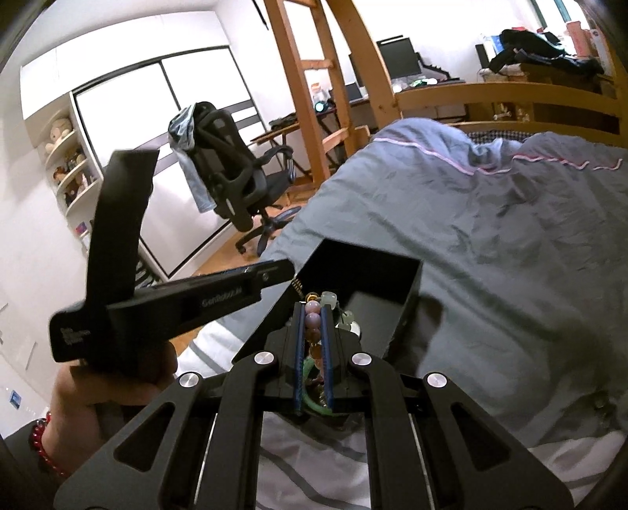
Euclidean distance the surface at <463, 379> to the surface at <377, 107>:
87cm
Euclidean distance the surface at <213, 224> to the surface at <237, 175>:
90cm
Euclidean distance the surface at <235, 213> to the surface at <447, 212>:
129cm
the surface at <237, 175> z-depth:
135cm
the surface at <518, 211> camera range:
27cm
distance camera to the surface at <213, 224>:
209cm
